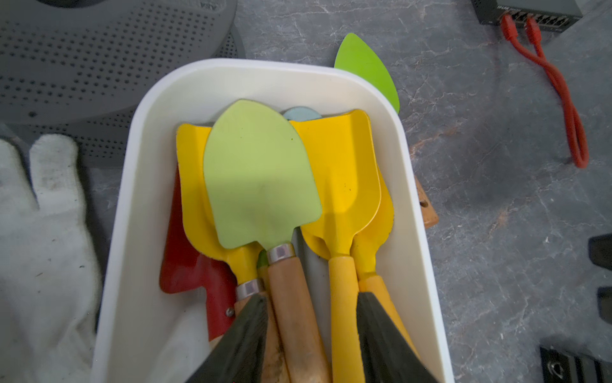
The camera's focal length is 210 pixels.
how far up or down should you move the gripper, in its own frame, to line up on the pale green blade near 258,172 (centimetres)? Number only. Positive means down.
-3.0

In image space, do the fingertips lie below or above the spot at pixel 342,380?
above

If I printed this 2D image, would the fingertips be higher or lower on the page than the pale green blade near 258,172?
lower

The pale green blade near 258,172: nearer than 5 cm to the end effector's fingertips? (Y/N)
N

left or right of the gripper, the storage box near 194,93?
left

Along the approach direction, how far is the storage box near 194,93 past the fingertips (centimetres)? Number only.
7.7

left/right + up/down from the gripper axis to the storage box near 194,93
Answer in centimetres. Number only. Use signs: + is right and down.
[-7.0, -7.6]

